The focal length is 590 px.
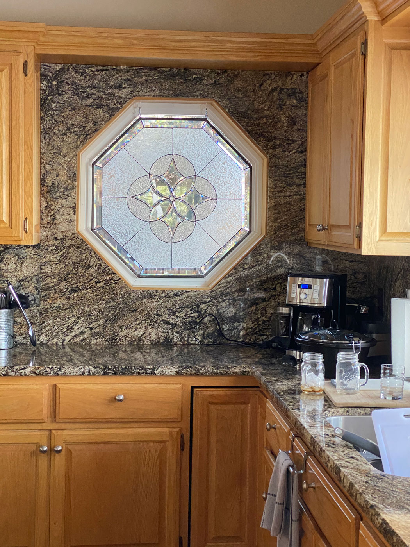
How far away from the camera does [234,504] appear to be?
8.43 feet

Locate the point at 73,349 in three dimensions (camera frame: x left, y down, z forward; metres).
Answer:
(0.64, 0.37, 2.88)

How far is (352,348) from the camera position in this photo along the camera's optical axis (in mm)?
2330

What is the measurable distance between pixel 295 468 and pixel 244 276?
1.37 meters

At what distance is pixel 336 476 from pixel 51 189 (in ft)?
6.88

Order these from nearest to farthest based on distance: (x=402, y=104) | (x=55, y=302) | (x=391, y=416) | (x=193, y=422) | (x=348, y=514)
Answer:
(x=348, y=514), (x=391, y=416), (x=402, y=104), (x=193, y=422), (x=55, y=302)

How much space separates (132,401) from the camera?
8.28 ft

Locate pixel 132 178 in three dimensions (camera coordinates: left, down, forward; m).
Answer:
(0.38, -0.50, 3.06)

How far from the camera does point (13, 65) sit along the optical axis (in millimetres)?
2654

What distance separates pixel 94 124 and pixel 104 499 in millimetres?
1792

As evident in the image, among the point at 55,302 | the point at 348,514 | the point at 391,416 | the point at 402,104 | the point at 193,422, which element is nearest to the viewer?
the point at 348,514

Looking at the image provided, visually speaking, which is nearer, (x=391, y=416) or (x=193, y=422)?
(x=391, y=416)

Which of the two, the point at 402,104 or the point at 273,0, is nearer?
the point at 402,104

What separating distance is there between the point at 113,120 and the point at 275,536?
6.73 feet

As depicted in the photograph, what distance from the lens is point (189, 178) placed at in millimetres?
3086

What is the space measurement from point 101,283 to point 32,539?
48.0 inches

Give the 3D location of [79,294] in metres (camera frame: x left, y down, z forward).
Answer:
(0.64, 0.11, 3.02)

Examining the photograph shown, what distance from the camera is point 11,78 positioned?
2660 mm

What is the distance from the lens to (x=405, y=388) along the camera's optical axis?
215 centimetres

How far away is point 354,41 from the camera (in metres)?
2.28

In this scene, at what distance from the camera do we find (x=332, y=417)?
1.89m

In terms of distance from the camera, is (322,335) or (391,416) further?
(322,335)

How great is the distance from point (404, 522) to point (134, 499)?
1.62 m
